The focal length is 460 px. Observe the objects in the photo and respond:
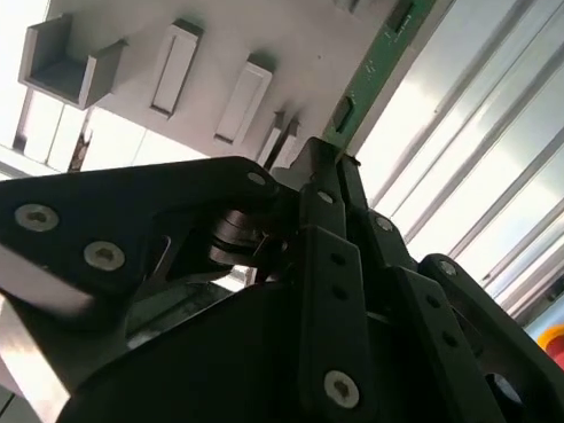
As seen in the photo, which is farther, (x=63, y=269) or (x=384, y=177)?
(x=384, y=177)

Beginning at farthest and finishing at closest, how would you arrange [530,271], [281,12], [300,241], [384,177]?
1. [530,271]
2. [384,177]
3. [281,12]
4. [300,241]

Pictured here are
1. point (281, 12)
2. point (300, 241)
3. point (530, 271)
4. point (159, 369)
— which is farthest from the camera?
point (530, 271)

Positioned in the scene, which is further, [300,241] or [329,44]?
[329,44]

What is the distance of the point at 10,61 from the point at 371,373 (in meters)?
0.32

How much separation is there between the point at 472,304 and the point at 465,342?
0.03m

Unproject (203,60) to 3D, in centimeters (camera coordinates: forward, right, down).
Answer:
(27.4, -4.7, -9.2)

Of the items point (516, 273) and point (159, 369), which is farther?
point (516, 273)

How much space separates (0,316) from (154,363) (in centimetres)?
2.9

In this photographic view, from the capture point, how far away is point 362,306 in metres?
0.09

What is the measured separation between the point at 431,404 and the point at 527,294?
338 millimetres

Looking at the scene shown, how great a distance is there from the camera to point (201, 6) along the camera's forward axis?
258 mm

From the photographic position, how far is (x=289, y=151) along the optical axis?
29.5 cm

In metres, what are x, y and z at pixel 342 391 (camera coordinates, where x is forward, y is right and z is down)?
(0.066, 0.009, 0.026)

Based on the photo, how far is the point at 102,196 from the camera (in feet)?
0.28

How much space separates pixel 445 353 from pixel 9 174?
0.35 m

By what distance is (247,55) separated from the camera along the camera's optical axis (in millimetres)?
271

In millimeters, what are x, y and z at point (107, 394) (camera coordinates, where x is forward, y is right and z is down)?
(59, -22, 23)

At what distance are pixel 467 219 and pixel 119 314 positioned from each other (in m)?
0.30

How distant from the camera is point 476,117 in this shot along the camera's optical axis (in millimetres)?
289

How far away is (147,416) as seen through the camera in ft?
0.19

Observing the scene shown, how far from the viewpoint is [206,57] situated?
273 mm

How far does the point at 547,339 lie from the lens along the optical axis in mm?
338
